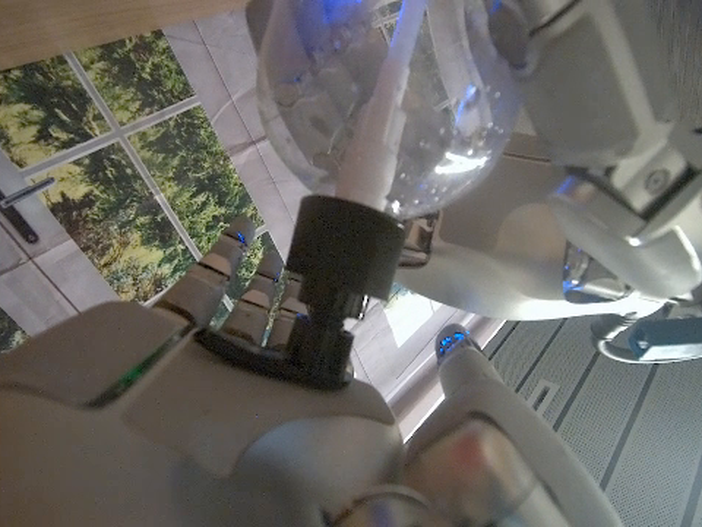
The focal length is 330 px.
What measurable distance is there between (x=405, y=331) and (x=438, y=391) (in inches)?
7.91

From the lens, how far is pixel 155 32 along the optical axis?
1.445ft

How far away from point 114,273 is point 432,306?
666 mm

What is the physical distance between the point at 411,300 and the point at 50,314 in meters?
0.66

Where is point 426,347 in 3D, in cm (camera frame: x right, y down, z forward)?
(18.9, 19.9, 83.4)

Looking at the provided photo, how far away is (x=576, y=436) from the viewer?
4.479ft

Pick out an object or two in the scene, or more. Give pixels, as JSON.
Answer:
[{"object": "black pump", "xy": [329, 286]}, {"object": "bottle", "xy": [372, 101]}]

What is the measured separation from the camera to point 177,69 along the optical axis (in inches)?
18.12

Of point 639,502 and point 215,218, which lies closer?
point 215,218

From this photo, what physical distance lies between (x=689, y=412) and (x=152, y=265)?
1867 mm

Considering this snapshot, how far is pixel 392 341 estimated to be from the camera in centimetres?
76.2

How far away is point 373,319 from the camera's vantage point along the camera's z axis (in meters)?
0.72

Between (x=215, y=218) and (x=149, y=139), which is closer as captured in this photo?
(x=149, y=139)

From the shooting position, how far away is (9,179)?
0.36 meters

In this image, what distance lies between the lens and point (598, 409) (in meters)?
1.44

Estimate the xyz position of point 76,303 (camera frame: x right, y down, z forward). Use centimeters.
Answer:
(-36.0, 4.9, 41.0)

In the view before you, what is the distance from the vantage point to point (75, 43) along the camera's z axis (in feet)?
1.22

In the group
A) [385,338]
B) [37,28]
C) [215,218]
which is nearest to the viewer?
[37,28]
